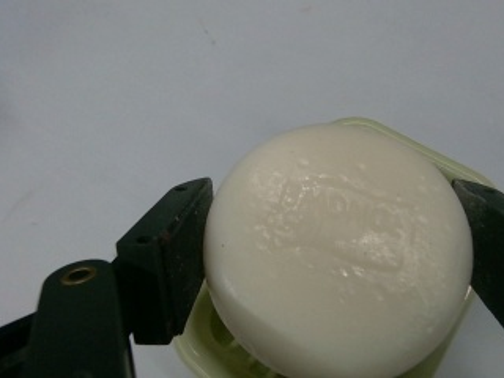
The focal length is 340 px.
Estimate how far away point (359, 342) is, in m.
0.07
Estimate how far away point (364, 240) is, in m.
0.08
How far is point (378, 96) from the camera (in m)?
0.20
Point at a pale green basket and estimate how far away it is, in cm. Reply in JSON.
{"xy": [213, 355], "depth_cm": 12.0}
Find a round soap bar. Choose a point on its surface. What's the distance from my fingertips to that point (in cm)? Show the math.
Where the fingertips would meet: at (328, 215), depth: about 11.2 cm
Round soap bar: at (337, 240), depth: about 7.9 cm
Ahead = object depth - fingertip depth = 7.9 - 11.2 = -3.3 cm
Right of the fingertips: about -0.1 cm
Down from the fingertips: about 0.3 cm
Distance = sqrt(ahead^2 + right^2 + down^2) = sqrt((-3.3)^2 + (-0.1)^2 + 0.3^2) = 3.3 cm
